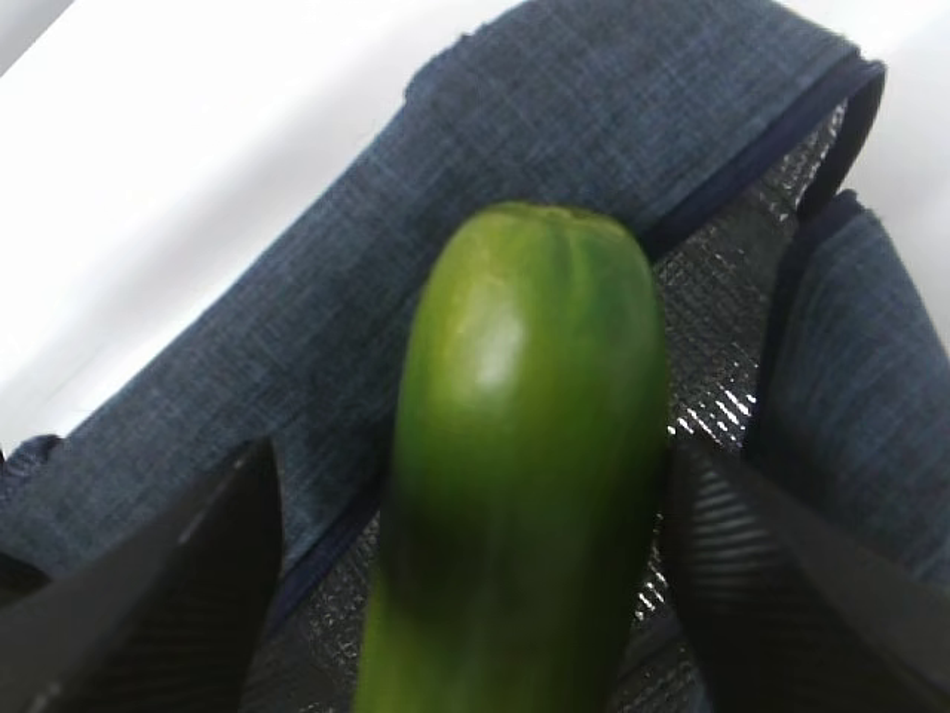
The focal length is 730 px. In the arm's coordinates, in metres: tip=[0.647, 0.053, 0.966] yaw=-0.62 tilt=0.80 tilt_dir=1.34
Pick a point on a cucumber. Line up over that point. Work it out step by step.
Cucumber: pixel (520, 444)
Going straight down, the gripper lands at: (471, 482)
Offset right in the picture ≈ 0.012 m
Offset up in the picture ≈ 0.005 m
Picture right, in the arm's axes = (cos(yaw), sin(yaw)) = (cos(-0.62), sin(-0.62)) = (0.814, -0.581)
Picture up, in the arm's axes = (-sin(yaw), cos(yaw)) = (0.581, 0.814)
Move = offset right × picture right + offset up × picture up = 0.012 × (0.814, -0.581) + 0.005 × (0.581, 0.814) = (0.013, -0.003) m
New position = tip + move = (0.647, 0.053) + (0.013, -0.003) = (0.660, 0.050) m
Length of the move = √(0.013² + (-0.003)²) = 0.013 m
Lined up before moving (within 0.02 m)? 0.013 < 0.02, so yes
